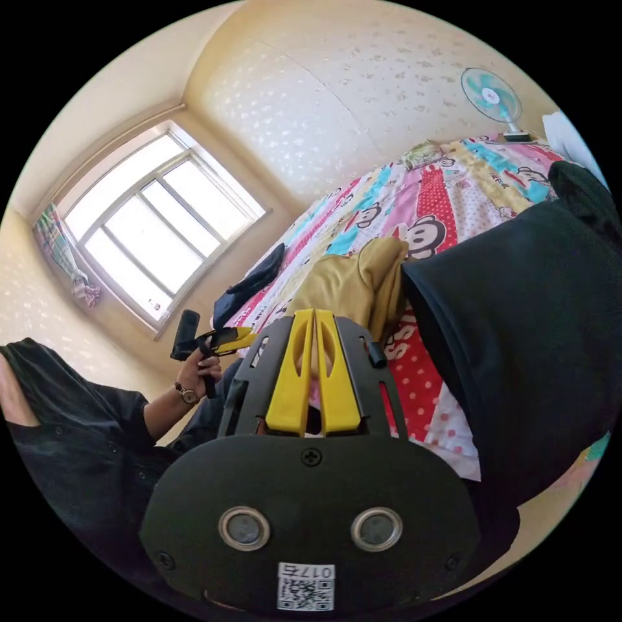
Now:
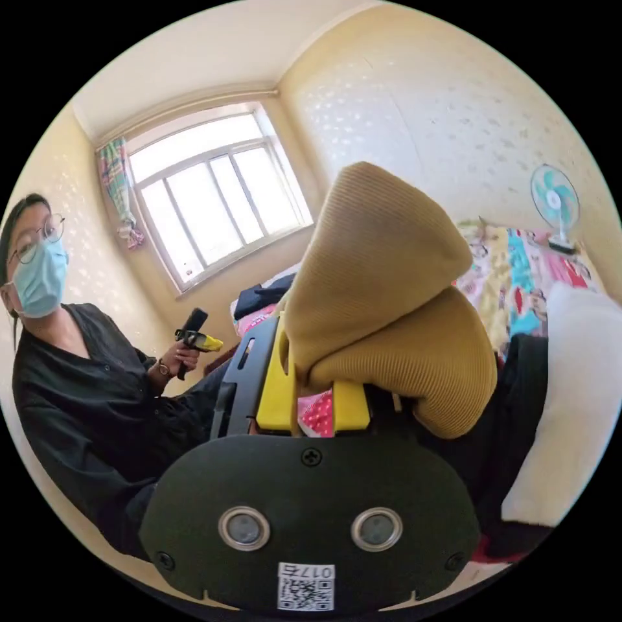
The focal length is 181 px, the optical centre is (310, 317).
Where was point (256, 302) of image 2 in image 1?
[232, 303]
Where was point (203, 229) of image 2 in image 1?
[157, 259]
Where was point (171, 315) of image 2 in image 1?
[154, 357]
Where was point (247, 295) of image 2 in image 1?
[221, 302]
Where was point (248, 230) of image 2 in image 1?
[203, 244]
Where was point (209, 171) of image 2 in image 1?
[144, 201]
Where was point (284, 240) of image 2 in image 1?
[242, 239]
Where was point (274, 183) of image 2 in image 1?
[212, 188]
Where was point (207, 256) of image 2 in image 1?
[170, 285]
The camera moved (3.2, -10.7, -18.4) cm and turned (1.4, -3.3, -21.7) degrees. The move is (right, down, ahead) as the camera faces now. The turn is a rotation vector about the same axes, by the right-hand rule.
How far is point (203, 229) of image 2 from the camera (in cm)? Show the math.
Match in image 1: (157, 259)
Lens distortion: too large to triangulate
Depth ~ 178.2 cm
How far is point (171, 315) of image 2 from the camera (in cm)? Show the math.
Match in image 1: (154, 357)
Lens distortion: too large to triangulate
Depth ~ 168.4 cm
